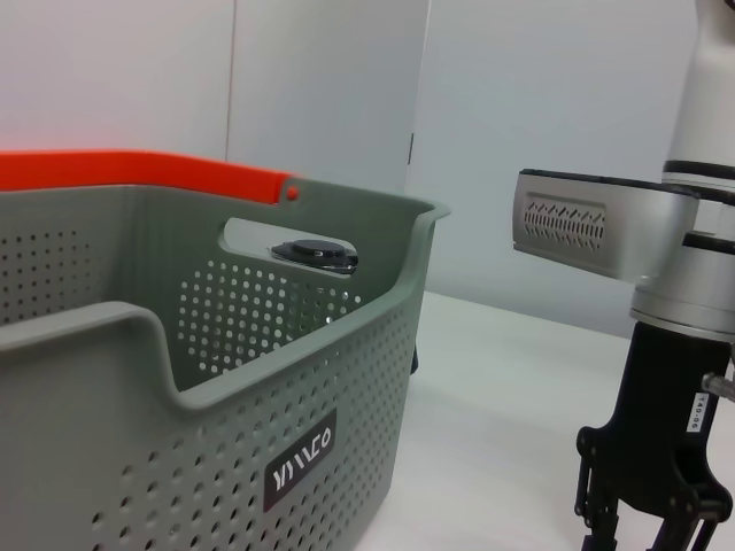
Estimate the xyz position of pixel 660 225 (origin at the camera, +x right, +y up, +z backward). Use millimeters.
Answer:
(128, 23, -300)

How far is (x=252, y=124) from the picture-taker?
0.646 metres

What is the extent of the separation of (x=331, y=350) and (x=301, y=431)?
3.5 centimetres

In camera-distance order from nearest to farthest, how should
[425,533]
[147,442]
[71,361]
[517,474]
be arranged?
[71,361], [147,442], [425,533], [517,474]

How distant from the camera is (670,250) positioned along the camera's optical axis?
1.006ft

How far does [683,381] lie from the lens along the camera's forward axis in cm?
32.0

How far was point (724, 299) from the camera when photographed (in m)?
0.305

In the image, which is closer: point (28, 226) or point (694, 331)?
point (694, 331)

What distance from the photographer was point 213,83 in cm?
58.7

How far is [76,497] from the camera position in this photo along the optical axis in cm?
18.7

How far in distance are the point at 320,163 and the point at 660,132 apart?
0.415 metres

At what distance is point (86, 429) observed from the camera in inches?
7.21

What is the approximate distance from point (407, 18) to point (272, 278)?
0.517m

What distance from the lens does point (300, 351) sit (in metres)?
0.262

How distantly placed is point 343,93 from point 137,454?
63.7cm

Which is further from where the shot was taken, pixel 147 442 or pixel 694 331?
pixel 694 331

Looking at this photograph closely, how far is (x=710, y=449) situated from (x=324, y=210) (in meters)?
0.380

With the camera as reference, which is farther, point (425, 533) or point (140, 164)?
point (140, 164)

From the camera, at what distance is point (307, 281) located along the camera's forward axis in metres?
0.492

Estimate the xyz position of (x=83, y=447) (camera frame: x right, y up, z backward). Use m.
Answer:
(-0.072, -0.044, -0.184)

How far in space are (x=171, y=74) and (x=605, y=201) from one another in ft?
1.202

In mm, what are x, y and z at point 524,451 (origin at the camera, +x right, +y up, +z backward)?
(125, -131, -535)

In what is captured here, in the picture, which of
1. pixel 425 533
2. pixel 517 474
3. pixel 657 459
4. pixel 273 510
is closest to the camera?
pixel 273 510
